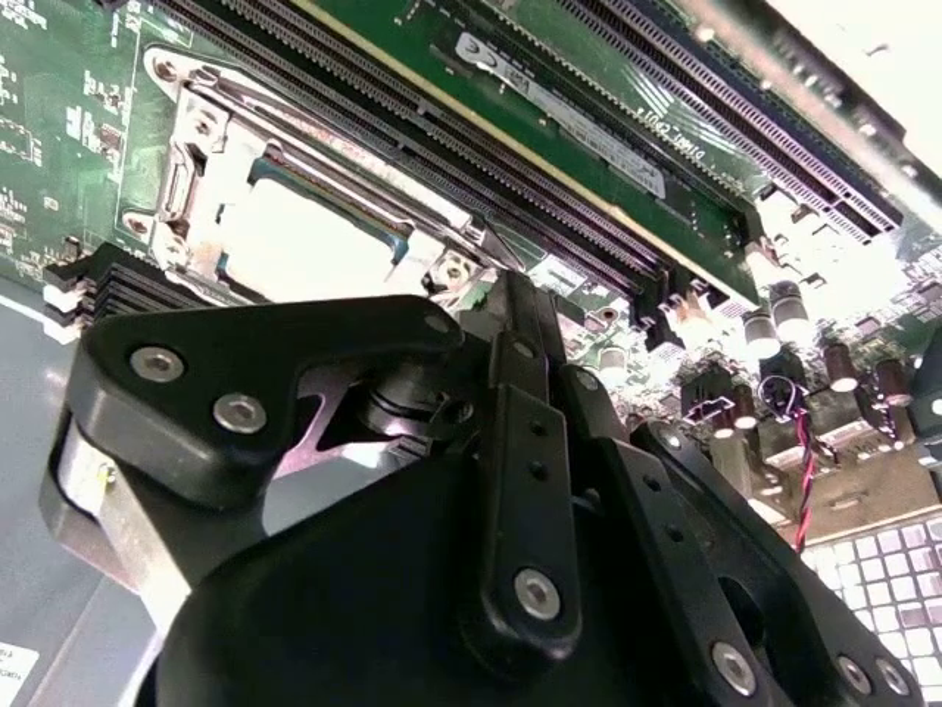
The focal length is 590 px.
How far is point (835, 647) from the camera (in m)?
0.082
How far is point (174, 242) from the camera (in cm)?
16.6
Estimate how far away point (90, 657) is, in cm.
16.9
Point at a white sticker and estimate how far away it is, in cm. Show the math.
Position in the image: (626, 161)
Edge pixels: (460, 41), (665, 188)
Apparent size = √((665 − 460)² + (188 − 41)²) = 252 px
True size ≈ 4.8 cm
Distance = focal length × true size / apparent size = 590 × 4.8 / 252 = 11.2 cm
